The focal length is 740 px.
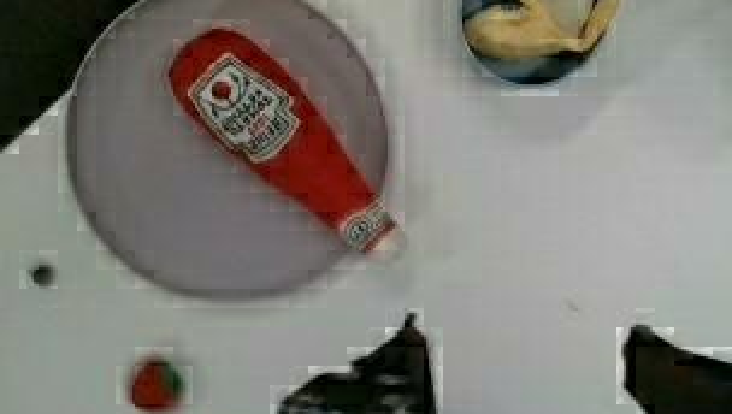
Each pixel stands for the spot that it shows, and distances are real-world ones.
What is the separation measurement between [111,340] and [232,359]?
0.307ft

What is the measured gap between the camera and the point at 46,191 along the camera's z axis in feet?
1.91

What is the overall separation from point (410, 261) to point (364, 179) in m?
0.07

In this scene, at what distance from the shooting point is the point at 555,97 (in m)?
0.60

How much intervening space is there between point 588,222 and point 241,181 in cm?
27.7

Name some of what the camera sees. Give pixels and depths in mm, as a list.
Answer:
- ketchup [280, 143]: 540 mm
- plate [143, 200]: 578 mm
- strawberry [155, 383]: 582 mm
- small blue bowl [542, 71]: 581 mm

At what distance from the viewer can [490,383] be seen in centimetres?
58.3

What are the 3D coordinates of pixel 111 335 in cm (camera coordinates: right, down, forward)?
(-19.8, 10.1, 58.4)

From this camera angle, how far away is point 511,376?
0.58 m

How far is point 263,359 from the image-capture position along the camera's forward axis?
589 millimetres

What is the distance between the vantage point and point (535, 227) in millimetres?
591

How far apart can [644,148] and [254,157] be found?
0.31 m

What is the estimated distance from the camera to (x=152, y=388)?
0.58m

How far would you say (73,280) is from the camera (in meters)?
0.58

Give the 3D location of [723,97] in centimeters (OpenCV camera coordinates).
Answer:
(28.9, -8.9, 59.7)
